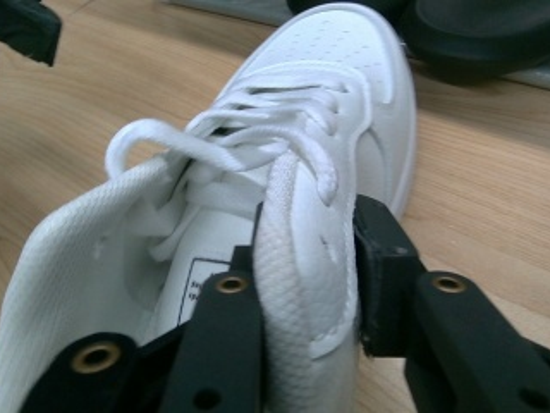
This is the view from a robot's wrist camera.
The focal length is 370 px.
Query: In the actual world, pixel (x=463, y=126) is how far from pixel (x=476, y=140)? Measure in meters.
Result: 0.011 metres
Query: what depth is pixel (x=545, y=45) at
Measure in meters.
Result: 0.176 metres
Query: pixel (x=67, y=88) further from lens than pixel (x=289, y=374)
Yes or no?
Result: yes
Query: Checking: how far is pixel (x=476, y=140) from my camera right now? Measure in meters.
Result: 0.189 metres
Query: What's the front-to-back distance from pixel (x=397, y=394) to pixel (x=439, y=226), relative to the camera? Measure in meters.
Result: 0.032 metres
